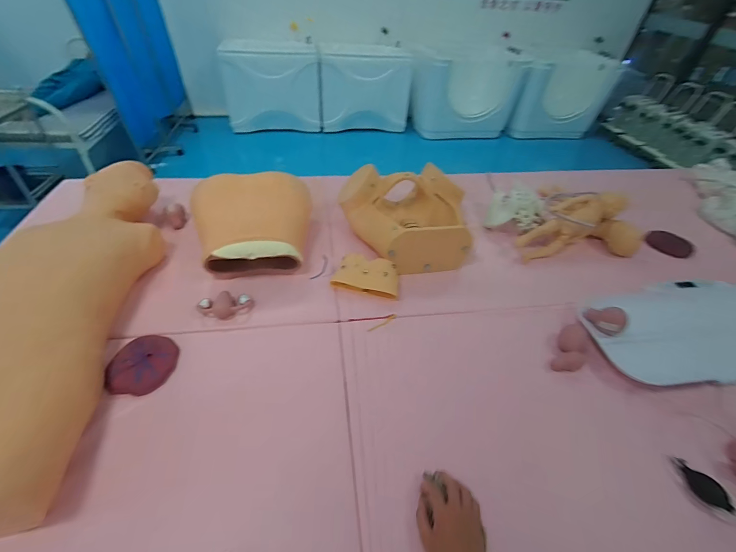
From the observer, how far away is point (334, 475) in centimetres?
64.8

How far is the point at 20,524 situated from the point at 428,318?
82.5 centimetres

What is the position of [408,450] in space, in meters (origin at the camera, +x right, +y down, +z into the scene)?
(0.077, 0.337, 0.654)

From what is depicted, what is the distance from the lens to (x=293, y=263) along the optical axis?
0.96m

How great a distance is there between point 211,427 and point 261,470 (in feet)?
0.48

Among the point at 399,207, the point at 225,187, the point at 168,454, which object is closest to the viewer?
the point at 168,454

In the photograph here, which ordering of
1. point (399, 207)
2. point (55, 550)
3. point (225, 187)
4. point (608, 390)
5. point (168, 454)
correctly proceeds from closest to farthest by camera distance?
point (55, 550), point (168, 454), point (608, 390), point (225, 187), point (399, 207)

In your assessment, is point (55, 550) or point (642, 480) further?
point (642, 480)

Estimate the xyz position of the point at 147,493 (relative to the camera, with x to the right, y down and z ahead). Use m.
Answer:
(-0.407, 0.402, 0.626)

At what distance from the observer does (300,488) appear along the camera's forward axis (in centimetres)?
64.6

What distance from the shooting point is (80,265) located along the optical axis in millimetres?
698

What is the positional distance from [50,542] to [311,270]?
709mm

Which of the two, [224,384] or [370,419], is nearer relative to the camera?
[370,419]

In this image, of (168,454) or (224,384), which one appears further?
(224,384)

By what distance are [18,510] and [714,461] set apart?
4.099ft

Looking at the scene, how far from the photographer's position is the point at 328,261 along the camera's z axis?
40.72 inches

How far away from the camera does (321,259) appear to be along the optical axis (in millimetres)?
1026

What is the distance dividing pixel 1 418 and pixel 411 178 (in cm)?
105.5

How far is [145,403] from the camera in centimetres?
70.7

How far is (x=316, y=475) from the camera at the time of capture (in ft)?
2.16

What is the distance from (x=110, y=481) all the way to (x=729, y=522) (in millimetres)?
1131

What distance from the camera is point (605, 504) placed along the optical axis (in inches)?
32.61

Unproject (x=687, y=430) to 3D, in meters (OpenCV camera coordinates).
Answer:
(0.629, 0.303, 0.667)
